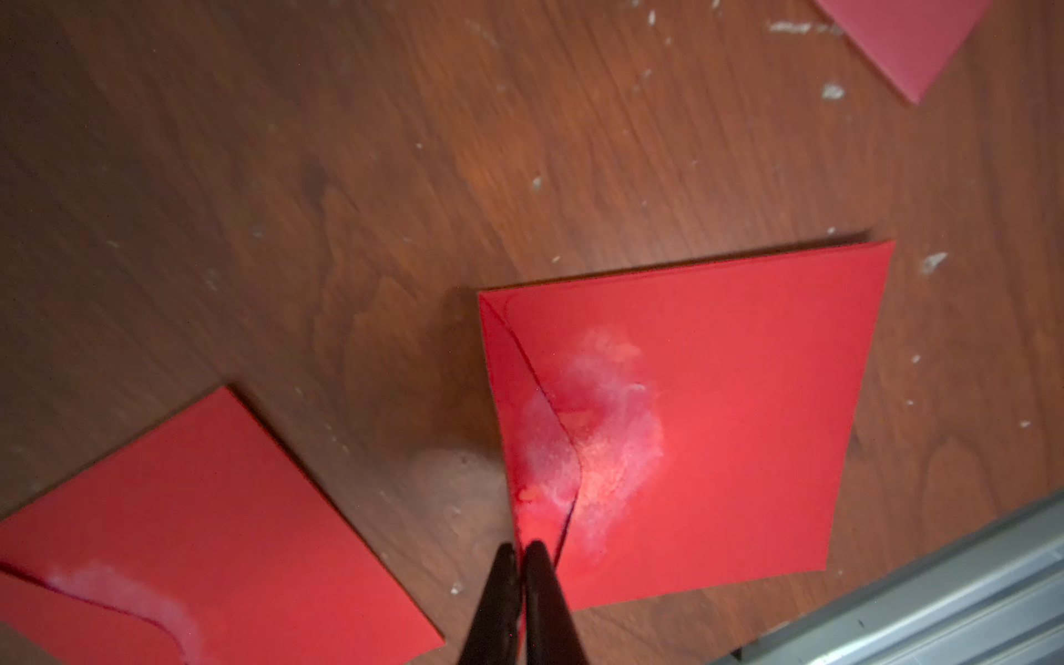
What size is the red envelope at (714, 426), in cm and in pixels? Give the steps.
True size ≈ 10.9 cm
Edge pixels: (504, 453), (854, 409)
Size in pixels = √((854 − 504)² + (453 − 409)²) = 353 px
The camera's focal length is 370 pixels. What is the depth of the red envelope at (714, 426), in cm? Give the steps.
Distance from the camera = focal length × true size / size in pixels = 370 × 10.9 / 353 = 11.4 cm
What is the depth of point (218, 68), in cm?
8.3
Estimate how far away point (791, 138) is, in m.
0.093
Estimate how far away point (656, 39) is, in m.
0.085
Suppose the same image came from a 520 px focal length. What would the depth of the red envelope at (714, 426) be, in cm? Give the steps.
Distance from the camera = focal length × true size / size in pixels = 520 × 10.9 / 353 = 16.1 cm
